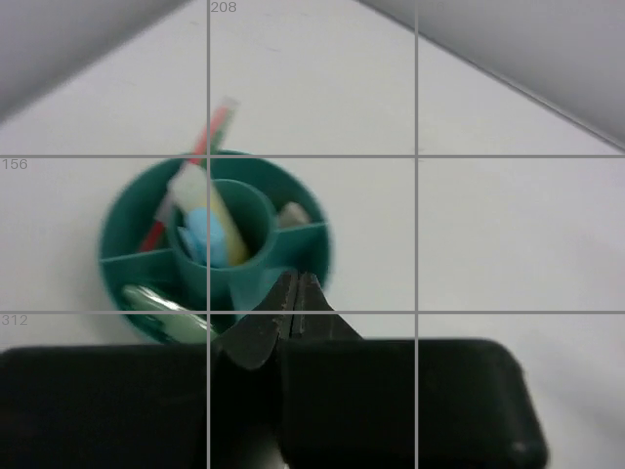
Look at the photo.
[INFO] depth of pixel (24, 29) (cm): 43
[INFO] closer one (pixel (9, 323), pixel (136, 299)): pixel (136, 299)
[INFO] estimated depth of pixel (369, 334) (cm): 34
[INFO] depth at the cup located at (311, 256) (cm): 29
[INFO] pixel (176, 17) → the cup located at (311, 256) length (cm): 39
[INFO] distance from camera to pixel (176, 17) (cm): 48
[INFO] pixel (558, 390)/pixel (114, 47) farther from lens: pixel (114, 47)
